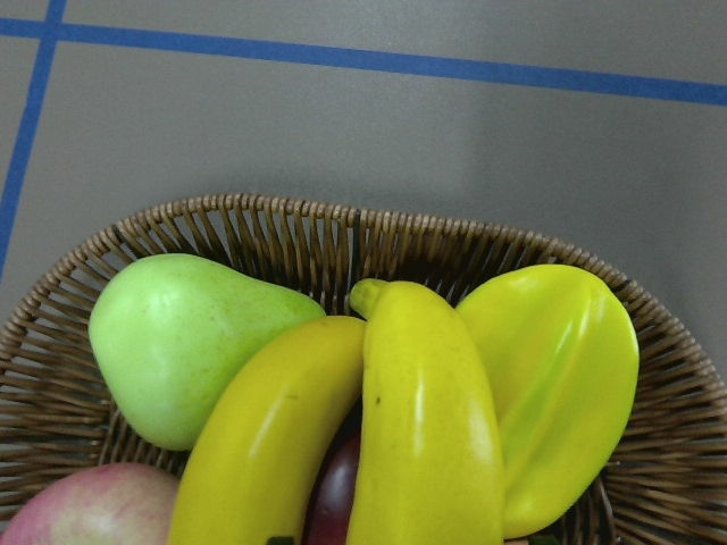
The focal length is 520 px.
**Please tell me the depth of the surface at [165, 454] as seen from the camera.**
The surface at [165, 454] sits about 23.2cm away.

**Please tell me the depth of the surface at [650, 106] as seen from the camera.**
The surface at [650, 106] sits about 24.7cm away.

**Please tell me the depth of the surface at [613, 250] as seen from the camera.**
The surface at [613, 250] sits about 24.2cm away.

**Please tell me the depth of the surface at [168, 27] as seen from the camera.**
The surface at [168, 27] sits about 27.1cm away.

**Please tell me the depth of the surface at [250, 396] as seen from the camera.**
The surface at [250, 396] sits about 16.2cm away.

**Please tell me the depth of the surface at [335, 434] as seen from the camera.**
The surface at [335, 434] sits about 17.1cm away.

